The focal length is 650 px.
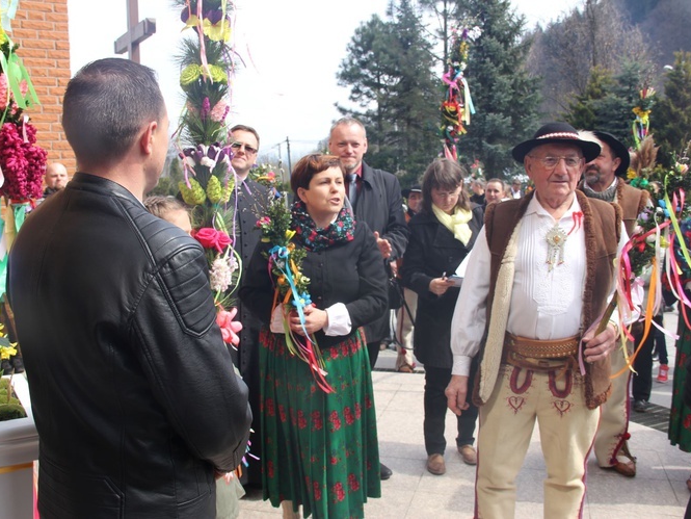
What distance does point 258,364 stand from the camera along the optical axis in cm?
387

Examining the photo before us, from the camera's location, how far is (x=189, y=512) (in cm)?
156

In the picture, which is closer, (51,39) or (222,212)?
(222,212)

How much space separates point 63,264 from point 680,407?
3.91 metres

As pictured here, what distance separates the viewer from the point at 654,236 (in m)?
2.96

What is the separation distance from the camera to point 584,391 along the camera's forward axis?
110 inches

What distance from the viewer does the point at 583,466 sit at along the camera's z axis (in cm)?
284

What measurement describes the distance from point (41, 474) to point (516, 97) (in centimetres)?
2334

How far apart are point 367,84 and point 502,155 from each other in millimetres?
9849

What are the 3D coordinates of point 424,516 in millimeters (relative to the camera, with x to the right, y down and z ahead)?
(438, 1426, 3609)

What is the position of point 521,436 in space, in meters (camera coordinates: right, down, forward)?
(0.78, 0.78, 2.89)

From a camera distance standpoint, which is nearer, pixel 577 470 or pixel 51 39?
pixel 577 470

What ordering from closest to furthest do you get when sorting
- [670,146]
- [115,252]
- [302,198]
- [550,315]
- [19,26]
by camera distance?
[115,252] < [550,315] < [302,198] < [19,26] < [670,146]

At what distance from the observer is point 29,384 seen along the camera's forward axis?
1.62 meters

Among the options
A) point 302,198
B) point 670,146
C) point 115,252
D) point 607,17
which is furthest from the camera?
point 607,17

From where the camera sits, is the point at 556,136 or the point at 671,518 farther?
the point at 671,518

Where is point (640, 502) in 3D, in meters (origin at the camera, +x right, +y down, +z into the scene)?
(1.68, 1.39, 3.74)

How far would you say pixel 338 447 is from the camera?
125 inches

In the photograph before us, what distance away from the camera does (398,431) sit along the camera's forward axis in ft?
16.3

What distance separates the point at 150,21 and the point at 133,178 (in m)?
2.36

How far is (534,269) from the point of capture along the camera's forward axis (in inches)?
110

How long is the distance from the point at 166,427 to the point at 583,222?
2036 millimetres

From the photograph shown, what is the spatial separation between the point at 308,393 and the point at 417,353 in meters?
1.29
